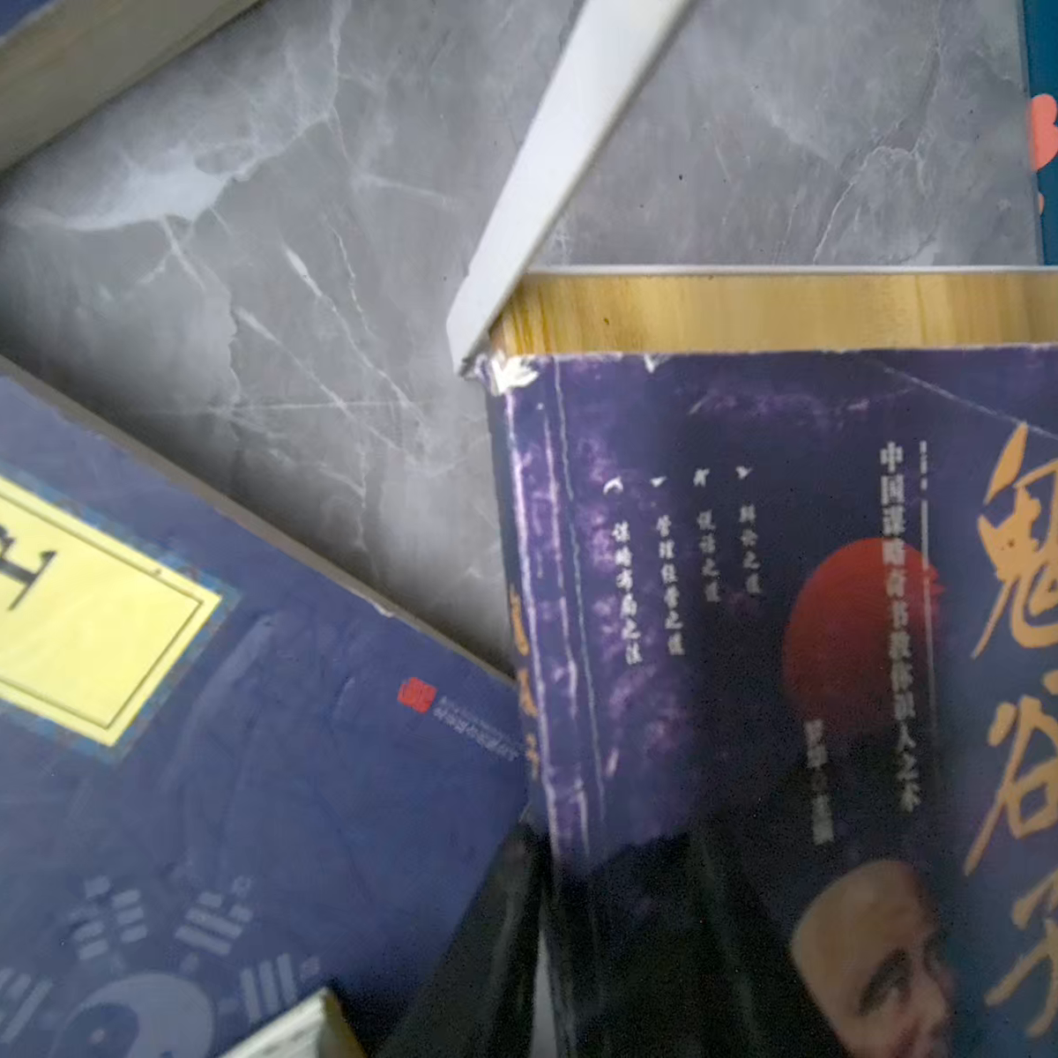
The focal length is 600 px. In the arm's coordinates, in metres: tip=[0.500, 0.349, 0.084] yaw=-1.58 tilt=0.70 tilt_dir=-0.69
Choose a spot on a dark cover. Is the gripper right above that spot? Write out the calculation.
Dark cover: pixel (852, 743)
Going straight down, the gripper lands at: (604, 850)
Error right in the picture ≈ 0.047 m
Error up in the picture ≈ 0.011 m
Picture right, in the arm's axes = (cos(yaw), sin(yaw)) = (cos(-1.58), sin(-1.58)) = (-0.009, -1.000)
Picture up, in the arm's axes = (-sin(yaw), cos(yaw)) = (1.000, -0.009)
Move = error right * picture right + error up * picture up = 0.047 * (-0.009, -1.000) + 0.011 * (1.000, -0.009) = (0.011, -0.047) m
Goal = tip + move = (0.500, 0.349) + (0.011, -0.047) = (0.511, 0.302) m
Distance to move = sqrt(0.011^2 + (-0.047)^2) = 0.048 m
Lined up (within 0.02 m)? 0.048 >= 0.02, so no
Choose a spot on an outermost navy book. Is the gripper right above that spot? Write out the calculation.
Outermost navy book: pixel (129, 791)
Going straight down, the gripper lands at: (604, 850)
Error right in the picture ≈ -0.069 m
Error up in the picture ≈ 0.004 m
Picture right, in the arm's axes = (cos(yaw), sin(yaw)) = (cos(-1.58), sin(-1.58)) = (-0.009, -1.000)
Picture up, in the arm's axes = (-sin(yaw), cos(yaw)) = (1.000, -0.009)
Move = error right * picture right + error up * picture up = -0.069 * (-0.009, -1.000) + 0.004 * (1.000, -0.009) = (0.005, 0.069) m
Goal = tip + move = (0.500, 0.349) + (0.005, 0.069) = (0.505, 0.418) m
Distance to move = sqrt(0.005^2 + 0.069^2) = 0.069 m
Lined up (within 0.02 m)? 0.069 >= 0.02, so no
